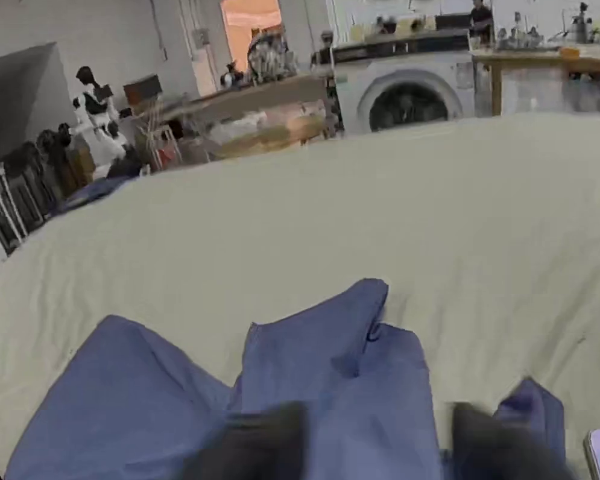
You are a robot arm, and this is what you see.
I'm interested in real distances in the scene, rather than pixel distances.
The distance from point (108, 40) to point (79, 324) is 610.6 cm.
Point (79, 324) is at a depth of 49.9 cm.
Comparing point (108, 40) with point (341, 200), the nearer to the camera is point (341, 200).
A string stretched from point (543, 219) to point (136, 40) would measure 682.6 cm.
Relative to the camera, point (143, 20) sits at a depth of 523.7 cm.
